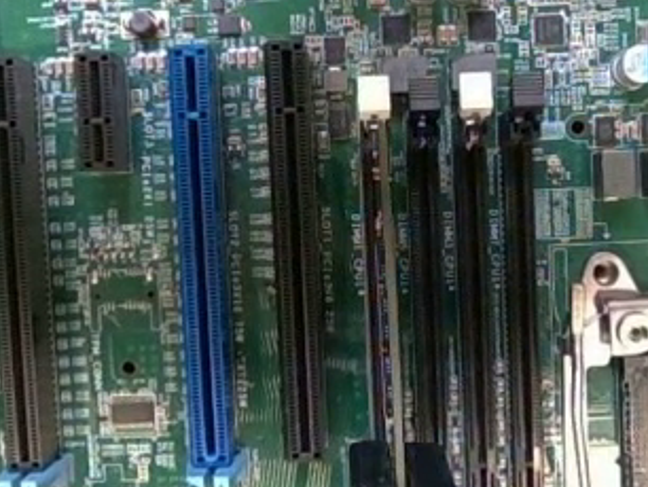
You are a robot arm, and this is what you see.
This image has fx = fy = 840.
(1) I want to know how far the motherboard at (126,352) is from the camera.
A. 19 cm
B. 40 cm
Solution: A
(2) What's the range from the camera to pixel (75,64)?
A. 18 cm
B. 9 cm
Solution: A
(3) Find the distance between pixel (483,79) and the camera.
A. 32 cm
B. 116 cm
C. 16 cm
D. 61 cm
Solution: C
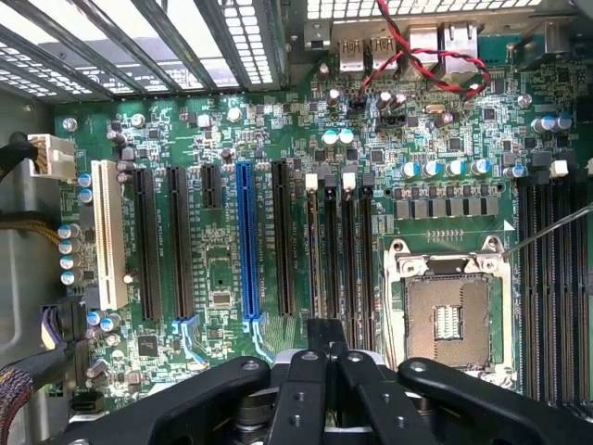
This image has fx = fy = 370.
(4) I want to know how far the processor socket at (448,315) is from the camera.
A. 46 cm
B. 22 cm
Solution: B
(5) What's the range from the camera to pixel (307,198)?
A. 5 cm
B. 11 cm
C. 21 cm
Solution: C
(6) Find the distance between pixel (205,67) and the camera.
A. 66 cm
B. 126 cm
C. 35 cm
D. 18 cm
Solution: D
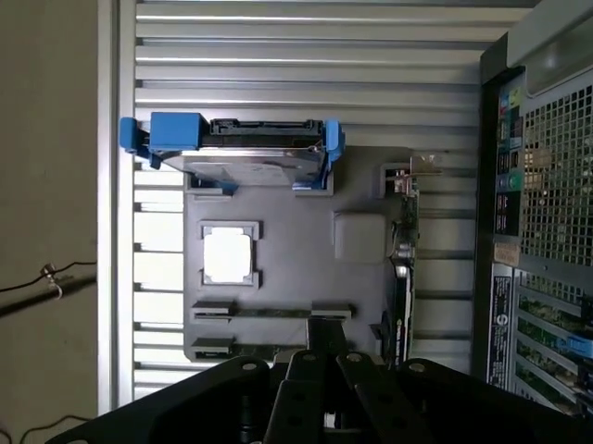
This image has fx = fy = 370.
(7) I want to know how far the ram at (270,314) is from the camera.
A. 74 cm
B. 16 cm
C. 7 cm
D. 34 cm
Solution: D
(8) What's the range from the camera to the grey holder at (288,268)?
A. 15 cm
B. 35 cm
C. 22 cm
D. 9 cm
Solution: B
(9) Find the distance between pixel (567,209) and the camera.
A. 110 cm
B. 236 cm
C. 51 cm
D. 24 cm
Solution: D
